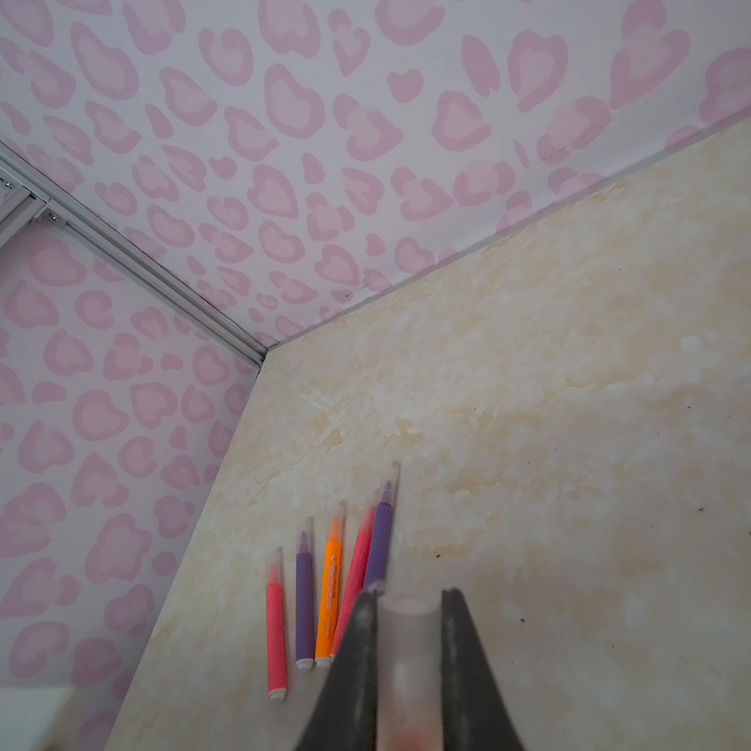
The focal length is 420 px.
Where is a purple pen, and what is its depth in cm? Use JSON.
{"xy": [306, 639], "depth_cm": 37.0}
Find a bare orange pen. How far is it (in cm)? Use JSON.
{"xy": [331, 567], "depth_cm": 39.6}
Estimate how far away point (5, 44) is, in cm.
48.5
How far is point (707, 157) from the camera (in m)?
0.382
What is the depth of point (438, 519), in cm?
36.2
